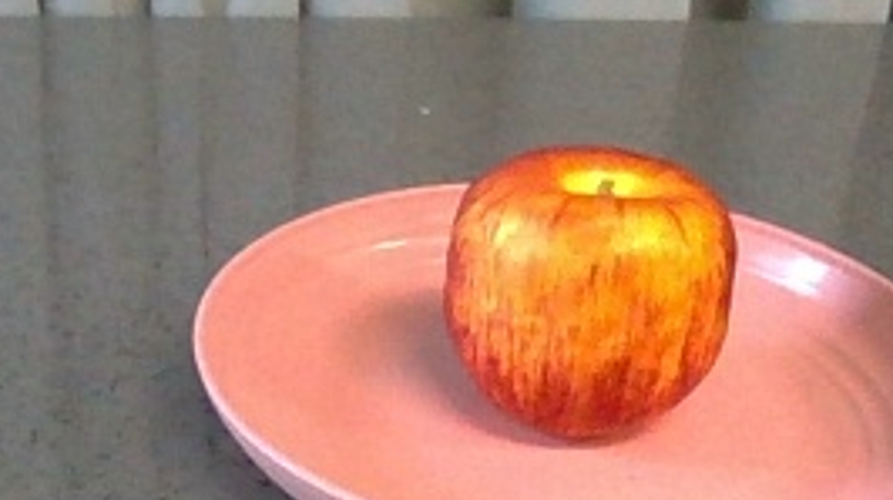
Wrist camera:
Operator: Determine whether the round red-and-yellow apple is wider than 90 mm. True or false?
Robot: False
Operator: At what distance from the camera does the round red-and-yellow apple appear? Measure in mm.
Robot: From the lens, the round red-and-yellow apple is about 293 mm away.
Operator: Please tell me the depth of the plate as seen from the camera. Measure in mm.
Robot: The distance from the camera to the plate is 332 mm.
